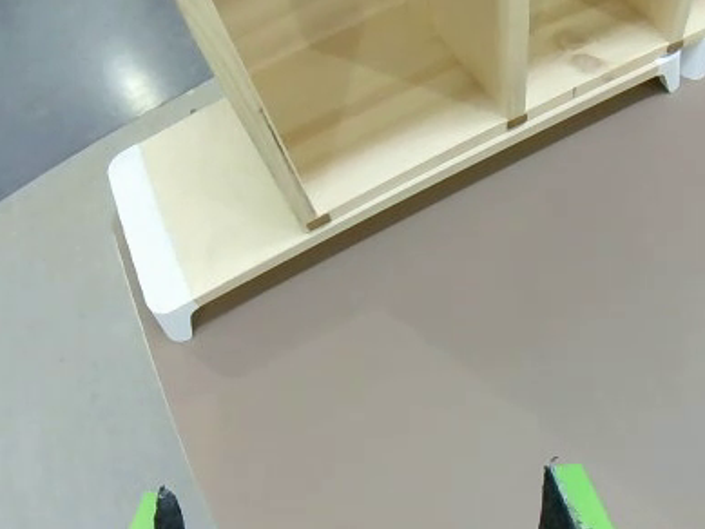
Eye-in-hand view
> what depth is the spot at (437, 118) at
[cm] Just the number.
55.4
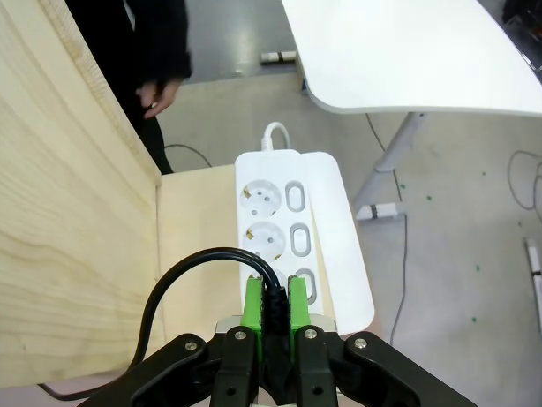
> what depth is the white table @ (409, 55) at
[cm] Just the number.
52.0
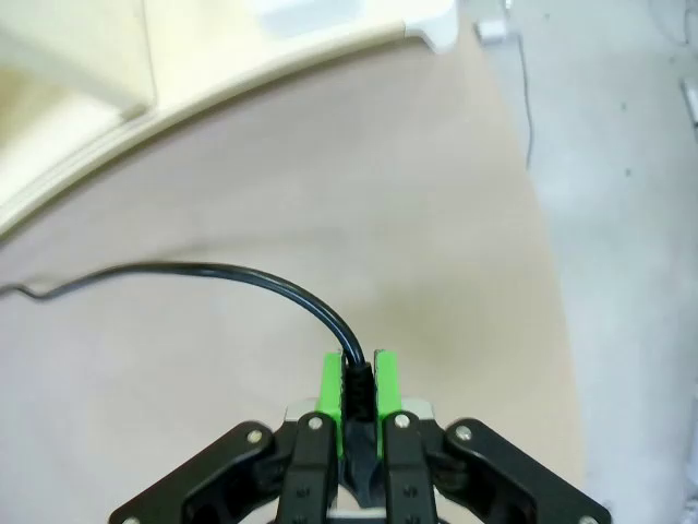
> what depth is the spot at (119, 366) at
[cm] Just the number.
29.5
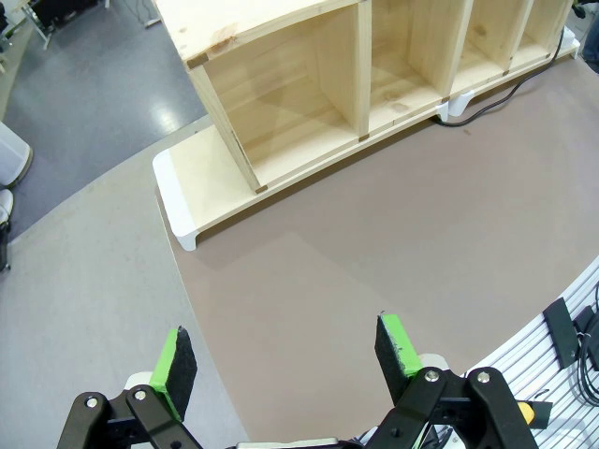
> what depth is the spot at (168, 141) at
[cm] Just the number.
168.2
